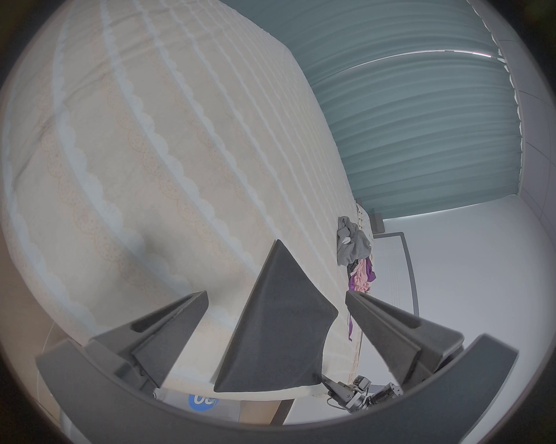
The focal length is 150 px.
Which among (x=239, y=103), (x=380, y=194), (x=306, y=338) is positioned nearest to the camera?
(x=239, y=103)

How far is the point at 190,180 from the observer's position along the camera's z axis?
145 millimetres

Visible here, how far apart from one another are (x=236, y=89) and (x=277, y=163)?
16.7cm

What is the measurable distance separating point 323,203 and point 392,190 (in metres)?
1.463

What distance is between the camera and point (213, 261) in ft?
0.506

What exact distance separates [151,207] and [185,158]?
0.215 ft

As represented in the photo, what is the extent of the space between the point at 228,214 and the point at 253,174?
84mm

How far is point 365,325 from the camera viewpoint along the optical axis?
0.200 ft

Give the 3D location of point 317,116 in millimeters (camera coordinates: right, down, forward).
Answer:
(242, -625, 762)

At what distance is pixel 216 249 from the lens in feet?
0.524

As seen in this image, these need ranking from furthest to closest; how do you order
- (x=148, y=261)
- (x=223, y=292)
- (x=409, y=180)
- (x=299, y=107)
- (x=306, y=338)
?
(x=409, y=180) > (x=299, y=107) > (x=306, y=338) > (x=223, y=292) > (x=148, y=261)

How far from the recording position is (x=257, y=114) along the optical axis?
26.3cm

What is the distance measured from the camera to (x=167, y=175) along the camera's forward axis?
0.406ft

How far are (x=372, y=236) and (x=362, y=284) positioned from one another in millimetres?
863

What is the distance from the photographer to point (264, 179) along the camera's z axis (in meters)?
0.251

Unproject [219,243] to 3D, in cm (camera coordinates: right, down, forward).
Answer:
(-6.5, 2.4, 16.5)

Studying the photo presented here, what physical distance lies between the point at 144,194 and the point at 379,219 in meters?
2.028

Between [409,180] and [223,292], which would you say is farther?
[409,180]

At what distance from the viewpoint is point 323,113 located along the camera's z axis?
1.188 metres

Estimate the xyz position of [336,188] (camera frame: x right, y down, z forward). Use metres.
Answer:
(0.300, -0.172, 0.719)

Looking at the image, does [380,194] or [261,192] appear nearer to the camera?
[261,192]

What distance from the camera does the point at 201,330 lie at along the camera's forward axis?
0.406ft
